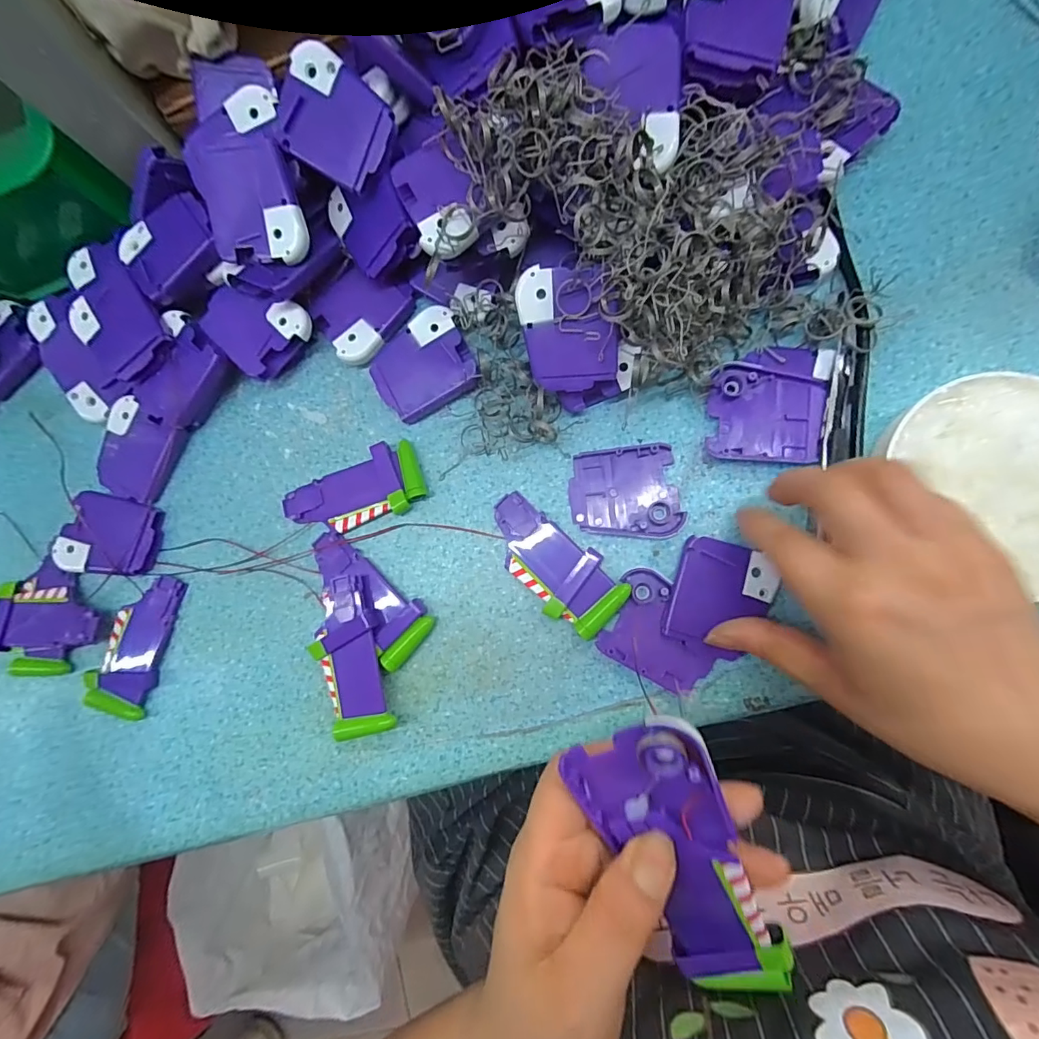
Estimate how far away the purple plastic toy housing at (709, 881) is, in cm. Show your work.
Edge pixels: (622, 729), (735, 992)
True span ≈ 10.8 cm
Apparent span = √((735 - 622)² + (992 - 729)²) = 286 px
Focal length ≈ 490 px
Distance from the camera = focal length × true span / apparent span = 490 × 10.8 / 286 = 18.5 cm
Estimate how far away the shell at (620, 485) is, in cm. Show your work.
Edge pixels: (568, 492), (678, 492)
True span ≈ 6.3 cm
Apparent span = 678 - 568 = 110 px
Distance from the camera = focal length × true span / apparent span = 490 × 6.3 / 110 = 28.1 cm
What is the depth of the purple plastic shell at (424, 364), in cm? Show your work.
Edge pixels: (377, 391), (464, 339)
True span ≈ 6.2 cm
Apparent span = √((464 - 377)² + (391 - 339)²) = 101 px
Distance from the camera = focal length × true span / apparent span = 490 × 6.2 / 101 = 30.1 cm
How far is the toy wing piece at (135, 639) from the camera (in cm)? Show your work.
Edge pixels: (161, 576), (107, 714)
True span ≈ 9.6 cm
Apparent span = √((161 - 107)² + (714 - 576)²) = 148 px
Distance from the camera = focal length × true span / apparent span = 490 × 9.6 / 148 = 31.8 cm
